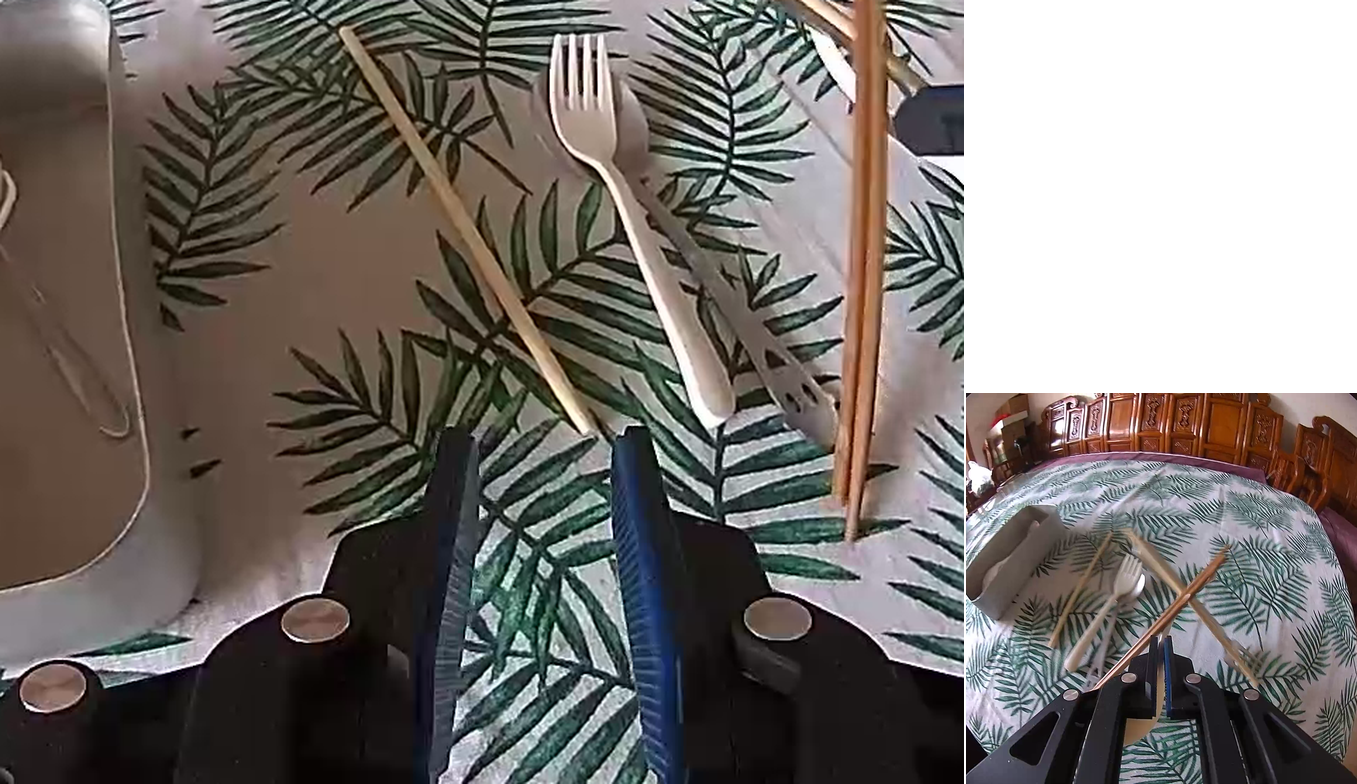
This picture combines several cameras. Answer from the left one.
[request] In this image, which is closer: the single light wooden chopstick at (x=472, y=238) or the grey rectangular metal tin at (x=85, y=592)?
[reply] grey rectangular metal tin
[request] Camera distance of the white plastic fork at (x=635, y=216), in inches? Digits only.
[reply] 10.7
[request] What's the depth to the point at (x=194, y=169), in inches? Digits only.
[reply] 11.2
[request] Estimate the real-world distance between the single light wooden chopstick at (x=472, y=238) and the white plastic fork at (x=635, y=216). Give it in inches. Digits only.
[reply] 2.1
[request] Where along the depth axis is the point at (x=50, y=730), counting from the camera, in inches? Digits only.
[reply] 2.8
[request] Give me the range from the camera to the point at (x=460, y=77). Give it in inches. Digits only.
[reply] 12.4
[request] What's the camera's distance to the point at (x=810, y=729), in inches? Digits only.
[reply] 2.6
